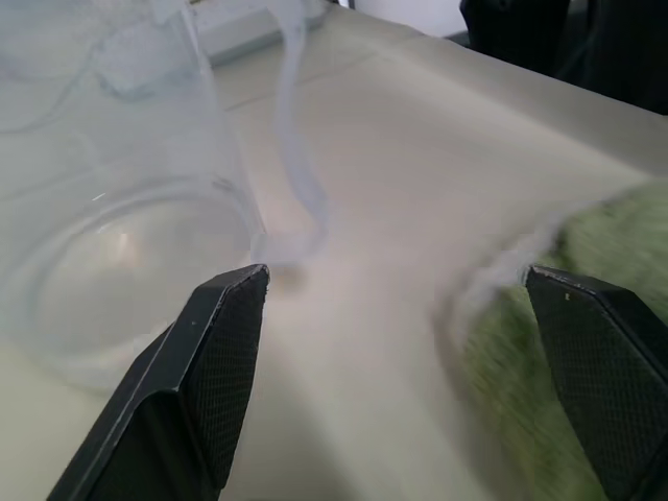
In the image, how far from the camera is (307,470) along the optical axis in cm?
10.8

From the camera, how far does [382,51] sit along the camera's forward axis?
0.311 metres

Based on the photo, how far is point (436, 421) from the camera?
0.373 feet

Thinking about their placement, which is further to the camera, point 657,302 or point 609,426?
point 657,302

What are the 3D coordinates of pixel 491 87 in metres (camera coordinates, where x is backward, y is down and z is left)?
(-0.247, -0.098, -0.099)

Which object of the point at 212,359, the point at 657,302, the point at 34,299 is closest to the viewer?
the point at 212,359

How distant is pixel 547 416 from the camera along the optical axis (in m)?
0.092

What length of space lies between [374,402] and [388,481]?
0.071ft

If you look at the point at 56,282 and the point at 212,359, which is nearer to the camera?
the point at 212,359

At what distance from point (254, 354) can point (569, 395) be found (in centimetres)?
6.3

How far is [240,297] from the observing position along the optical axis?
0.079 meters

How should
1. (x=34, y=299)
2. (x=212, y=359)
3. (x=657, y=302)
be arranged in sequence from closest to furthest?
(x=212, y=359), (x=657, y=302), (x=34, y=299)

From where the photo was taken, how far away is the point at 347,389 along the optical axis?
124mm

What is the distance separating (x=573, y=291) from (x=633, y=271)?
0.115ft

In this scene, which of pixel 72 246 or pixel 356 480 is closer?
pixel 356 480

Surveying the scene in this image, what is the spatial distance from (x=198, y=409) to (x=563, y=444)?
0.077 m

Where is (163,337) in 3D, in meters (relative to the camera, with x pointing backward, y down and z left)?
(-0.064, 0.014, 0.026)

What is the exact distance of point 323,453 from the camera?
11.1cm

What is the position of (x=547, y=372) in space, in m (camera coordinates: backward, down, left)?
(-0.098, 0.030, -0.053)

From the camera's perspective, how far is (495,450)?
0.101 metres

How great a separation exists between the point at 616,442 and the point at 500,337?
4.7cm

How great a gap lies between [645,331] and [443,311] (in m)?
0.074

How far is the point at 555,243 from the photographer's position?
0.138 metres
